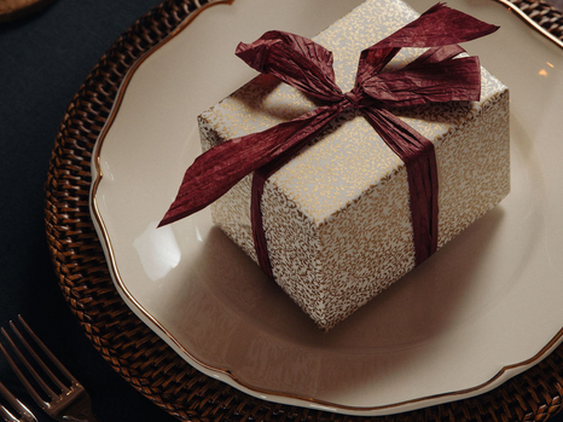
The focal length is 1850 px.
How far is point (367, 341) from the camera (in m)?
0.917
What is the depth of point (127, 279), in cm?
92.6
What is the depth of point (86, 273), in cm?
93.6
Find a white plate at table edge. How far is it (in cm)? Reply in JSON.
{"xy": [430, 305], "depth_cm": 92.9}
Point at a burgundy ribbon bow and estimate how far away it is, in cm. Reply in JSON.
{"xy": [334, 100], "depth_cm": 91.2}
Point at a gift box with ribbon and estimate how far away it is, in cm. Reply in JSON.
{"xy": [353, 151], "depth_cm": 89.6}
